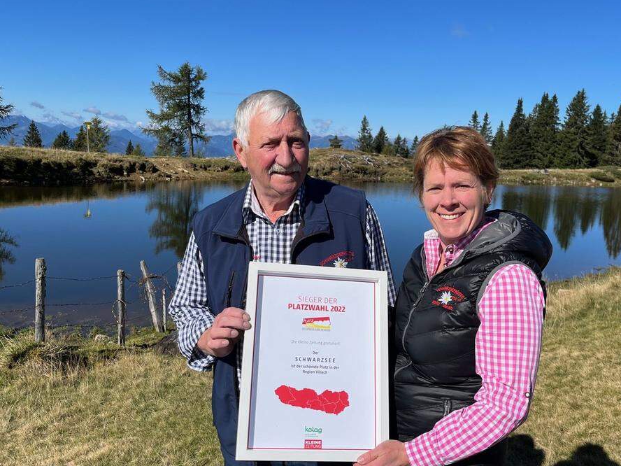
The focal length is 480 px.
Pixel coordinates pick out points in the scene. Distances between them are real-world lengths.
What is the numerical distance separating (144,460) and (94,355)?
374cm

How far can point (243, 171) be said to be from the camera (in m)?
50.7

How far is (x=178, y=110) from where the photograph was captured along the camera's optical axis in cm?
4877

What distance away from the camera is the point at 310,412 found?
1779mm

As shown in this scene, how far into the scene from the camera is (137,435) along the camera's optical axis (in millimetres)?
5393

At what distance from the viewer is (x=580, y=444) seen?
462 centimetres

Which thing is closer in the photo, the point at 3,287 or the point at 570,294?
the point at 570,294

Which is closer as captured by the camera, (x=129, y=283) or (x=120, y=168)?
(x=129, y=283)

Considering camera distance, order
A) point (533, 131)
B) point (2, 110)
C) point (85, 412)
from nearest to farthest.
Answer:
point (85, 412), point (2, 110), point (533, 131)

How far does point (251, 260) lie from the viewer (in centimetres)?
223

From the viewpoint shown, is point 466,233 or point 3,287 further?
point 3,287

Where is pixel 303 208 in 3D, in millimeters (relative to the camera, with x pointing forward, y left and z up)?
(2290, 28, 119)

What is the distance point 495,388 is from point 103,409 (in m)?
5.74

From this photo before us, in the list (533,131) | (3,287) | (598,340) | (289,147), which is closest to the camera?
(289,147)

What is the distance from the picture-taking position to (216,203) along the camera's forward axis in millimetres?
2393

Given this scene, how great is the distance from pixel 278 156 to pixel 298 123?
7.3 inches

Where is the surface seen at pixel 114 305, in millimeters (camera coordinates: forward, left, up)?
(11157, 4380, -1625)

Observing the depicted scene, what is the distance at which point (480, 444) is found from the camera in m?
1.53

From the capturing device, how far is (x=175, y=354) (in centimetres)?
830

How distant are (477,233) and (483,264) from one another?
0.21 metres

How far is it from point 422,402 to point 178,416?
475cm

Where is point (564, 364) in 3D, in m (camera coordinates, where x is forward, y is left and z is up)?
(6.61, -3.67, -1.91)

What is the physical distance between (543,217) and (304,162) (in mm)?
31843
